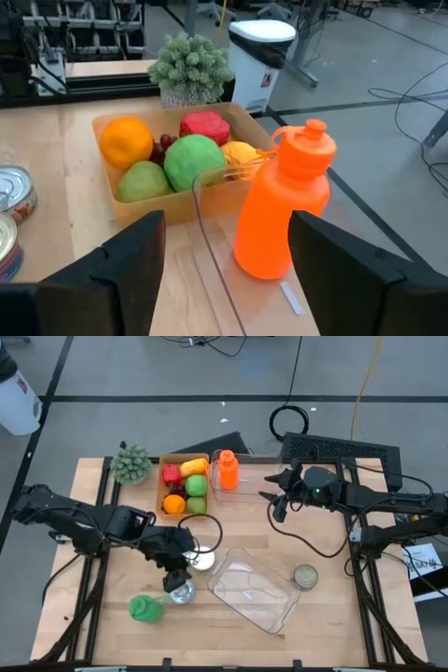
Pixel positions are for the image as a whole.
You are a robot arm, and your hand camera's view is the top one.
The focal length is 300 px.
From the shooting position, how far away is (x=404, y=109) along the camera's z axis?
2.791 m

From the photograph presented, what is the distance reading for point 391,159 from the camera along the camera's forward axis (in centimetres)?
216.4

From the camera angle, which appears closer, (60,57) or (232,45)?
(60,57)

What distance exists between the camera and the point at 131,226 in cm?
8.8

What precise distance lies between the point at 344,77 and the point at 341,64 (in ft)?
1.146

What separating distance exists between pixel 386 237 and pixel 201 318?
1.560m

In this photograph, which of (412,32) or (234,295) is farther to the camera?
(412,32)

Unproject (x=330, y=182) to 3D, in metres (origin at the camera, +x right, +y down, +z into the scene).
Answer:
(0.632, 0.087, 1.870)

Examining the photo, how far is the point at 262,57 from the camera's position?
1.958 meters

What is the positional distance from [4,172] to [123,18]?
1985mm

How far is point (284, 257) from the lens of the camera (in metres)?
0.336

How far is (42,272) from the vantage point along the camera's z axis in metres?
0.317

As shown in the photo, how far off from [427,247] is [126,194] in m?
1.718

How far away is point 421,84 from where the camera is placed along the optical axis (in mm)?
3302

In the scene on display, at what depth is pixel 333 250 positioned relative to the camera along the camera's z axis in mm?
78

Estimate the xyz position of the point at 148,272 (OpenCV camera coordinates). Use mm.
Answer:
(-21, 28, 81)

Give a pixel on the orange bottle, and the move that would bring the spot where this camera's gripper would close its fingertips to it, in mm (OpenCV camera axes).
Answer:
[281, 201], offset (52, 13, 179)

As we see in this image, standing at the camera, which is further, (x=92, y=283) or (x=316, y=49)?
(x=316, y=49)
